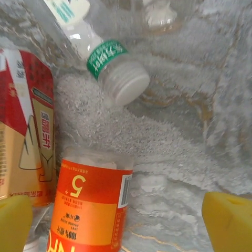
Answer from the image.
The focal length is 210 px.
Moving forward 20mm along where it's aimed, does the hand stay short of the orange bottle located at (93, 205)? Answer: yes
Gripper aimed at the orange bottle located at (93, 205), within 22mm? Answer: no
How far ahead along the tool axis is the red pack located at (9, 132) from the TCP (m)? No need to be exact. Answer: approx. 0.07m
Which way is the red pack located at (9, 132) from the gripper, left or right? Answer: left
